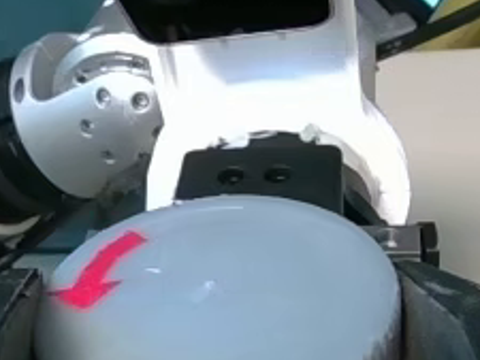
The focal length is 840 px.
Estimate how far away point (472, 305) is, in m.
0.106
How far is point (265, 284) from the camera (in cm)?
12.3
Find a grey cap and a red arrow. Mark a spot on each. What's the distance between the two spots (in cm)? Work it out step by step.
Grey cap: at (216, 331), depth ≈ 11.6 cm
Red arrow: at (88, 288), depth ≈ 12.9 cm
Difference across the image ≈ 1.9 cm
Depth difference = 12.9 − 11.6 = 1.3 cm
Distance = √(difference across the image² + depth difference²) = √(1.9² + 1.3²) = 2.3 cm
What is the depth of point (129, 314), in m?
0.121
